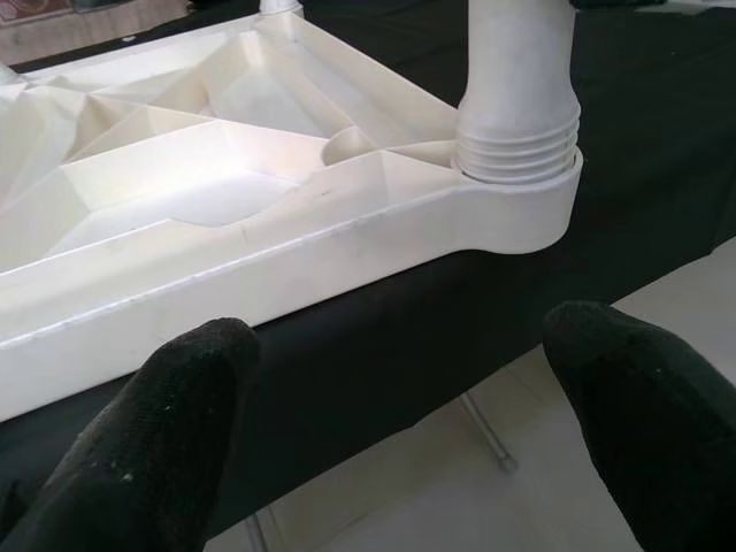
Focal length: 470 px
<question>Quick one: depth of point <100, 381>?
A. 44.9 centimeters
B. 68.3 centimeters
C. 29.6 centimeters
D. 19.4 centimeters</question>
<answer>D</answer>
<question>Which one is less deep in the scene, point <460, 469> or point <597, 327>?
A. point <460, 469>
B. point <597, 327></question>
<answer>B</answer>
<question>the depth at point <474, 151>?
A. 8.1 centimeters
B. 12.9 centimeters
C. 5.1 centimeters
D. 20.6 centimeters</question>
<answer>D</answer>
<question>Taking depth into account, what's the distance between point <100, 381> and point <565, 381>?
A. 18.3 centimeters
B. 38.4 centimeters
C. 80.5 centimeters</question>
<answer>A</answer>
